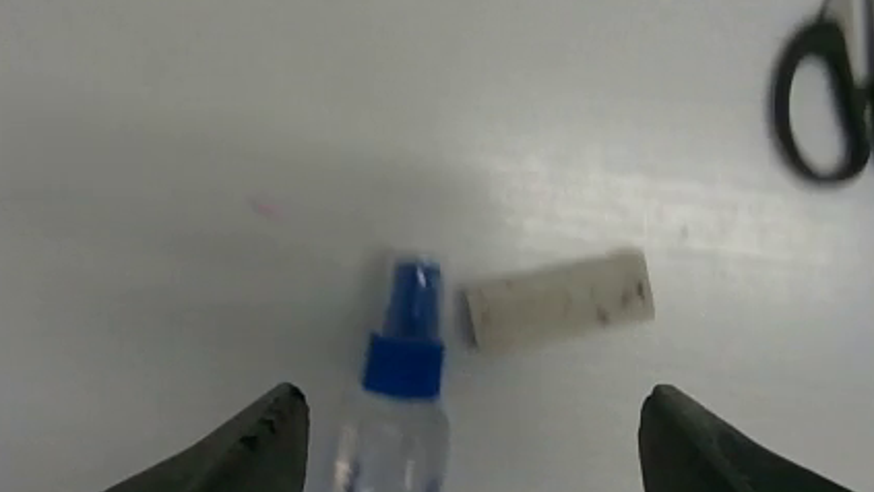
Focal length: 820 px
1. what's the real distance the white eraser at (567,300) to the bottle at (393,447)
A rough figure will do. Reply in plain English.
That's roughly 7 cm.
